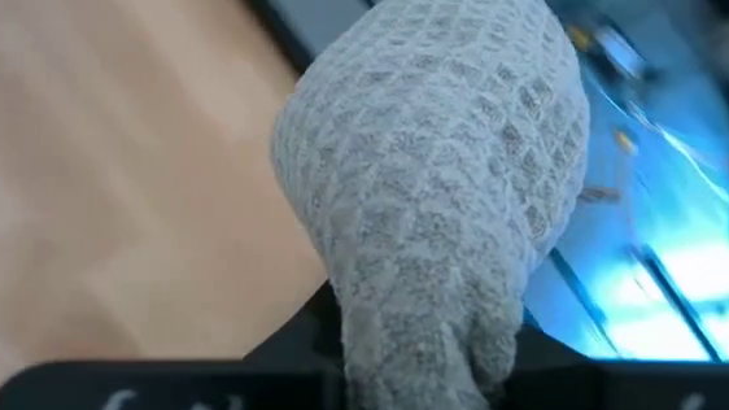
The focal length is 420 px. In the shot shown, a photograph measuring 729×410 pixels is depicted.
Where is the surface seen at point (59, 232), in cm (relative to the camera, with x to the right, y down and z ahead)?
(-19.6, 1.8, 26.4)

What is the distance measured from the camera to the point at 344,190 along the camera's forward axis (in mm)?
78

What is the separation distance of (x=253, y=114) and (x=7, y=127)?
0.169m

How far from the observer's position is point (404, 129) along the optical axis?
3.09 inches

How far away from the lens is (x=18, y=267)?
24.8cm

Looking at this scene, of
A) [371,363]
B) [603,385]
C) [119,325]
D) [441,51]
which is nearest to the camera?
[603,385]

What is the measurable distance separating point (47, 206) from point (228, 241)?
0.386 feet

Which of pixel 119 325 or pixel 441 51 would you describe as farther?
pixel 119 325

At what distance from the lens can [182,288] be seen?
29.2 cm

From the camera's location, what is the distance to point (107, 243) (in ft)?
0.906

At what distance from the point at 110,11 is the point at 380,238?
0.362 m

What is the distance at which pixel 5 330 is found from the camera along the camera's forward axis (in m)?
0.237

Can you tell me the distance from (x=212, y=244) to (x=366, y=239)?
265mm

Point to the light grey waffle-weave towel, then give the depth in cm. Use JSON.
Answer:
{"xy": [441, 151], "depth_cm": 7.6}

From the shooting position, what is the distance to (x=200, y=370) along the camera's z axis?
3.6cm

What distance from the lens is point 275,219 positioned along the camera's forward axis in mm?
343

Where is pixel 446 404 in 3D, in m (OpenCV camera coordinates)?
(0.013, 0.030, 0.065)
